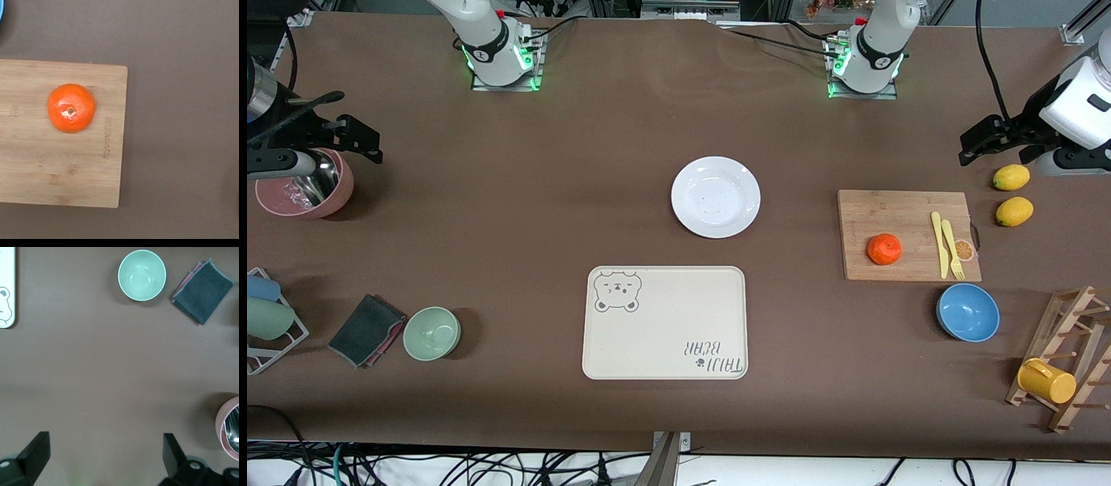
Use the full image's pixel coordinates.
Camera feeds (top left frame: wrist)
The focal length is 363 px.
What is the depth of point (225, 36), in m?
0.584
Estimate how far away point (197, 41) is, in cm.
58.5
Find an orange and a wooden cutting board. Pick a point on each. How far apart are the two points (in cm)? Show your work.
Orange: pixel (71, 108), depth ≈ 53.3 cm
Wooden cutting board: pixel (25, 159), depth ≈ 60.1 cm
Offset in the image plane ≈ 11.4 cm
Depth offset = 60.1 - 53.3 = 6.8 cm
Total distance = sqrt(offset in the image plane^2 + depth offset^2) = sqrt(11.4^2 + 6.8^2) = 13.3 cm
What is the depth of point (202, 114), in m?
0.602
